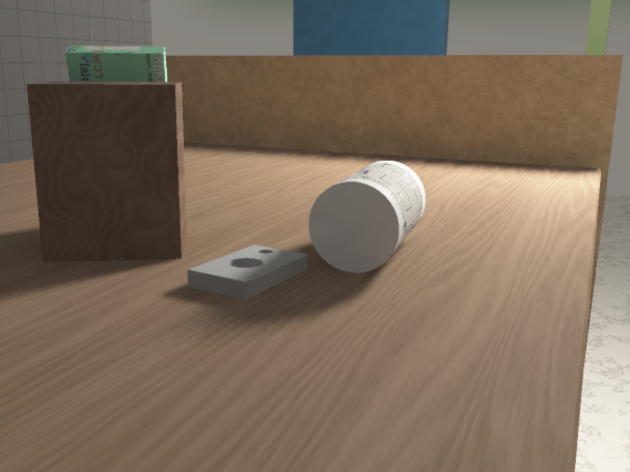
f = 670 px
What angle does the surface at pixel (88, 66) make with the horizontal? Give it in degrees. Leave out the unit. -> 69
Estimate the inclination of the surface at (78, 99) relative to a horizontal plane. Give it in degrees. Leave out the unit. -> 90
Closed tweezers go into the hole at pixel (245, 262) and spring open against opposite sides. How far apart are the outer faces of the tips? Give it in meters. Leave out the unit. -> 0.024
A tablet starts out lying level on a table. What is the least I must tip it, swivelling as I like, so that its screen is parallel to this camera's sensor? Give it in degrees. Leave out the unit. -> 76
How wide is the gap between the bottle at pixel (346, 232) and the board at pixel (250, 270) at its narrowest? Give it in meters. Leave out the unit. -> 0.007
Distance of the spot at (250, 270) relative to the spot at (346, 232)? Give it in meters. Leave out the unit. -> 0.077
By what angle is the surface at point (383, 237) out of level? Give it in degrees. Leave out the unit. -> 90
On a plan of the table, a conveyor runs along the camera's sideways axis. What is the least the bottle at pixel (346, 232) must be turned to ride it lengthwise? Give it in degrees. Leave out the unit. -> 72
